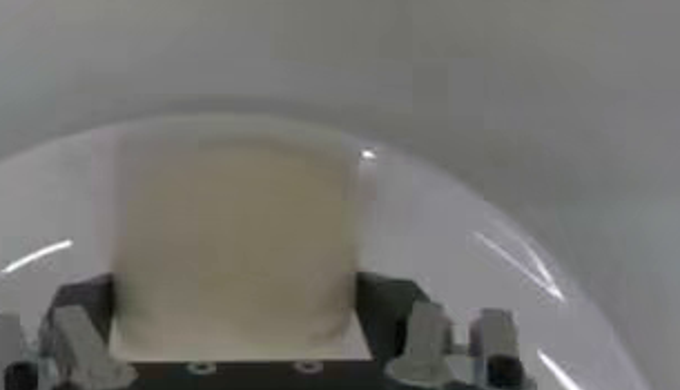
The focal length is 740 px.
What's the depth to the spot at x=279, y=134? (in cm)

23.4 cm

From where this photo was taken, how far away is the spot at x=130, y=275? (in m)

0.230 m

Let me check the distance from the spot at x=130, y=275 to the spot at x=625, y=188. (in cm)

18.2 cm

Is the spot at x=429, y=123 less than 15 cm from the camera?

no

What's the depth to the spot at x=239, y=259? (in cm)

23.4 cm

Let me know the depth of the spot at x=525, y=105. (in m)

0.281 m

